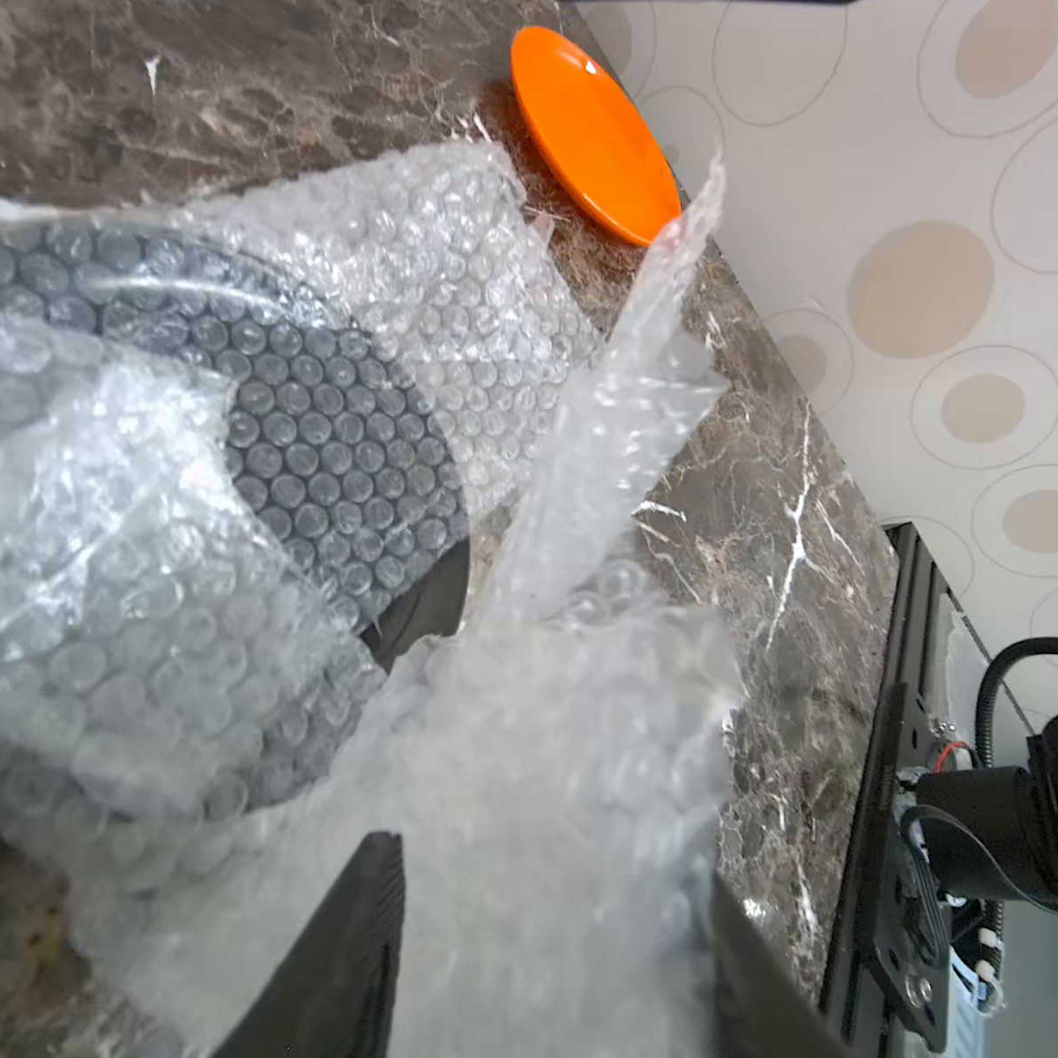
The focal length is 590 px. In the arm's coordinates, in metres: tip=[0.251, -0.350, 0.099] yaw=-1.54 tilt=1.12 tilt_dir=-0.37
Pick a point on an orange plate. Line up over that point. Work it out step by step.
Orange plate: pixel (593, 137)
Going straight down, the gripper lands at: (313, 871)
Error right in the image ~ 0.112 m
Error up in the image ~ 0.405 m
Image right, in the arm's axes = (cos(yaw), sin(yaw)) = (cos(-1.54), sin(-1.54)) = (0.031, -1.000)
Image up, in the arm's axes = (-sin(yaw), cos(yaw)) = (1.000, 0.031)
Move = error right * image right + error up * image up = 0.112 * (0.031, -1.000) + 0.405 * (1.000, 0.031) = (0.408, -0.099) m
Goal = tip + move = (0.251, -0.350) + (0.408, -0.099) = (0.659, -0.449) m
Length of the move = sqrt(0.408**2 + (-0.099)**2) = 0.420 m
Lined up before the move (within 0.02 m)? 0.420 >= 0.02, so no
